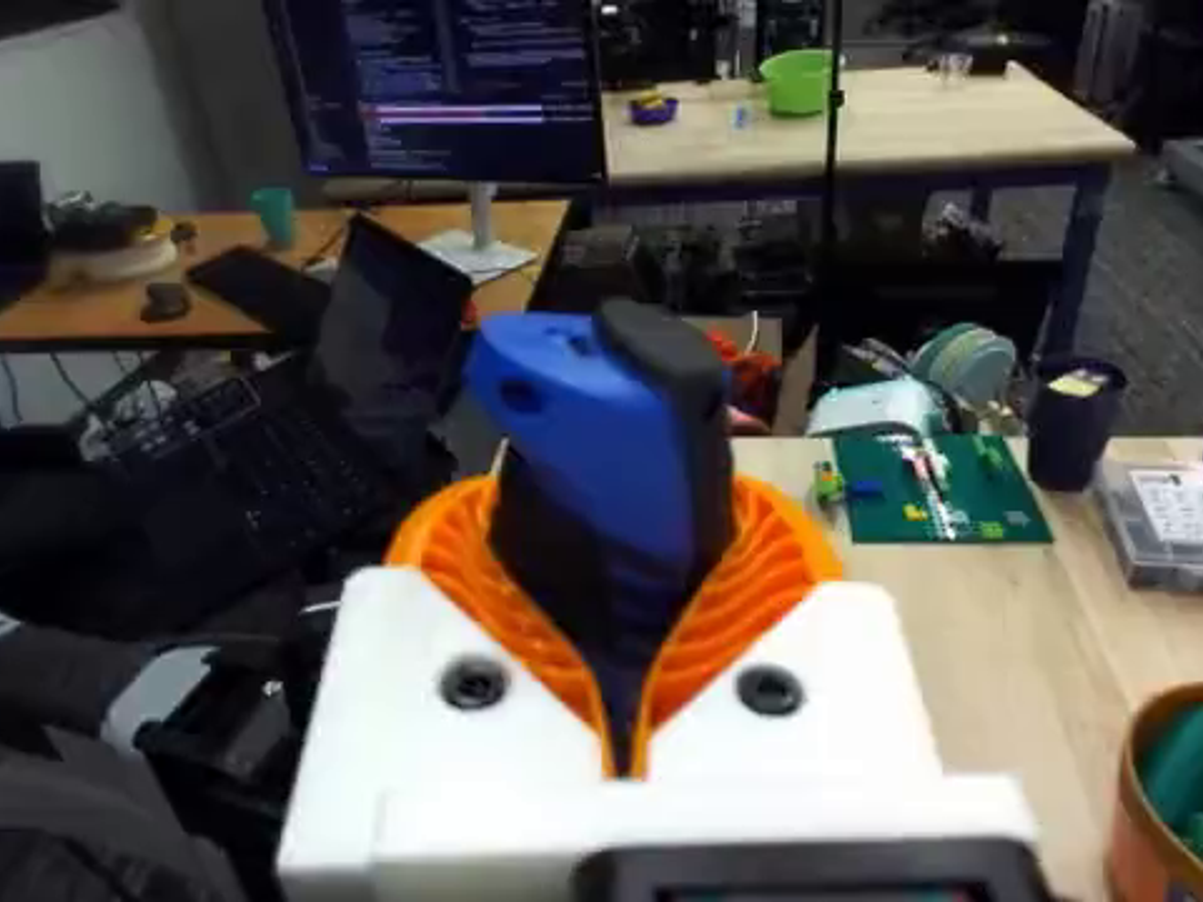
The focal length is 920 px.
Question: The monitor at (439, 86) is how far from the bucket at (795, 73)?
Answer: 4.2 ft

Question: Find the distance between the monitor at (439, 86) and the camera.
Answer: 4.8 ft

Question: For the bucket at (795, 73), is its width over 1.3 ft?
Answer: no

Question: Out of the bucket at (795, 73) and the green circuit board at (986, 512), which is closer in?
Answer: the green circuit board

